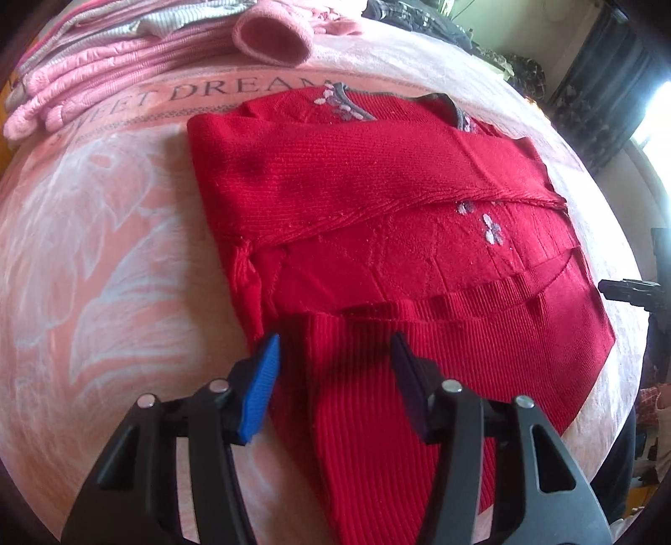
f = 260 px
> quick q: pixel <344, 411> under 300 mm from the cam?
yes
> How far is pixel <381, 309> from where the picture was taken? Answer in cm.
14.2 cm
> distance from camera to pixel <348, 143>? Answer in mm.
182 mm
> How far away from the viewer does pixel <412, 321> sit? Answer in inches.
5.5 in
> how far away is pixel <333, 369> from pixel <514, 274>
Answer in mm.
171 mm
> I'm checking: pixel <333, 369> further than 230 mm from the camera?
no
